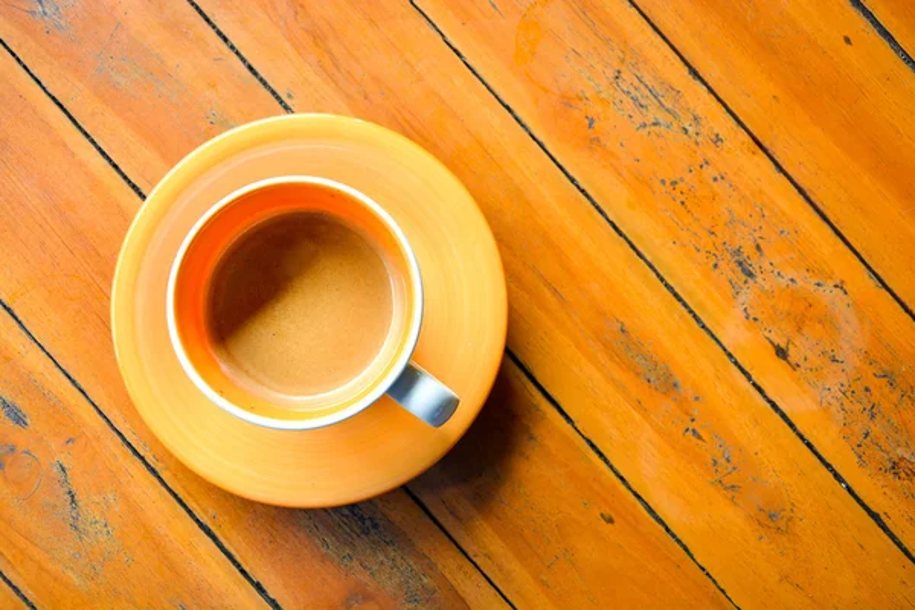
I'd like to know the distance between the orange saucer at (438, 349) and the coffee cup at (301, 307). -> 5 centimeters
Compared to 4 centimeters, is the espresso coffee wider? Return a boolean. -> true
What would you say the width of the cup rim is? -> 9 centimeters
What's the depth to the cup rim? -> 41 centimeters
